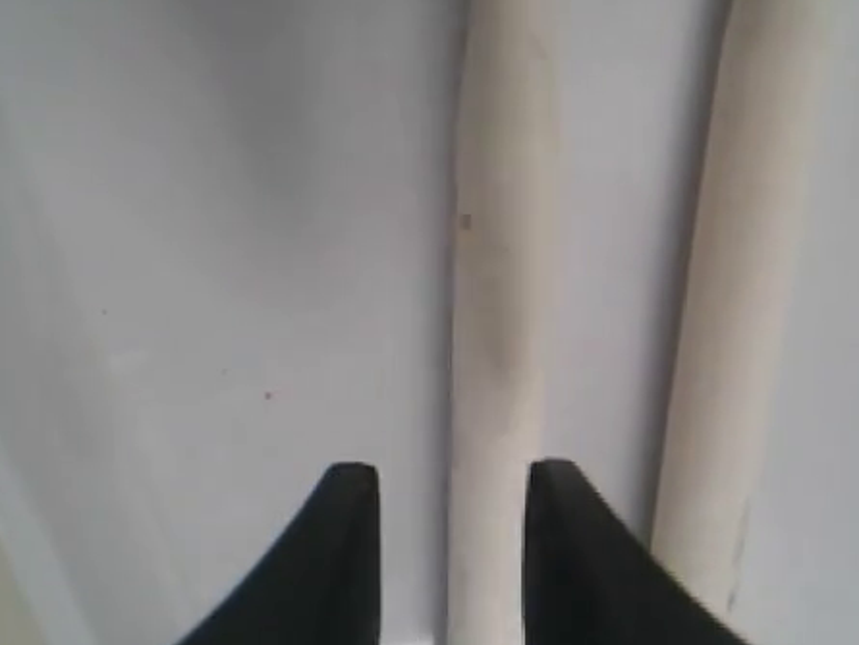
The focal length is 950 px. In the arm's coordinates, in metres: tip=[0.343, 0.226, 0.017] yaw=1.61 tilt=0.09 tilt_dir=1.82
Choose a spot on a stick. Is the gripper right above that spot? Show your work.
Stick: pixel (776, 37)
Where the gripper would land: (433, 417)
Offset right in the picture ≈ 0.049 m
Offset up in the picture ≈ 0.058 m
Picture right, in the arm's axes = (cos(yaw), sin(yaw)) = (cos(1.61), sin(1.61)) = (-0.039, 0.999)
Picture up, in the arm's axes = (-sin(yaw), cos(yaw)) = (-0.999, -0.039)
Move = offset right · picture right + offset up · picture up = 0.049 · (-0.039, 0.999) + 0.058 · (-0.999, -0.039) = (-0.060, 0.047) m
New position = tip + move = (0.343, 0.226) + (-0.060, 0.047) = (0.283, 0.273) m
Length of the move = √((-0.060)² + 0.047²) = 0.076 m
Lined up (within 0.02 m)? 0.076 ≥ 0.02, so no
